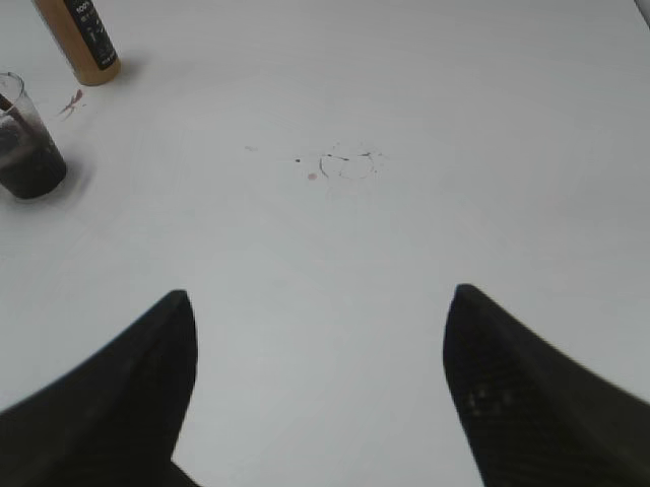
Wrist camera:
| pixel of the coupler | Not in view |
